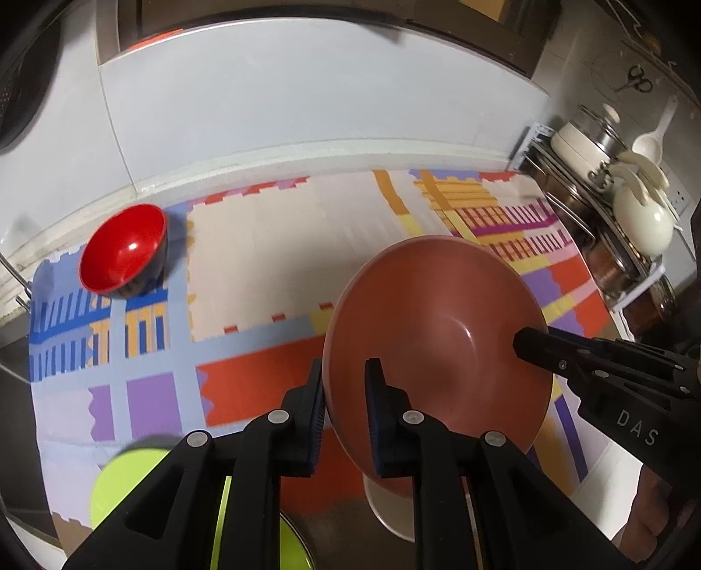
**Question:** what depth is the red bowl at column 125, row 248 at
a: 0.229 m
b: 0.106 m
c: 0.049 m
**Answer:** a

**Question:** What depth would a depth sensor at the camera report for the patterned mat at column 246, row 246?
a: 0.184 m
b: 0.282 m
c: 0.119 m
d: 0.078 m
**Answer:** b

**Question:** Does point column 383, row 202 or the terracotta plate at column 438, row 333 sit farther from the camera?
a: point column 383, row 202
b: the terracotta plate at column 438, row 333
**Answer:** a

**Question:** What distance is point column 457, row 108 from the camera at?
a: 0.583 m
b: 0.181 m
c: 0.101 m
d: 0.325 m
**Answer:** d

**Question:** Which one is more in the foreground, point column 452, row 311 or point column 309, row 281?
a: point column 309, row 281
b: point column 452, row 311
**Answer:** b

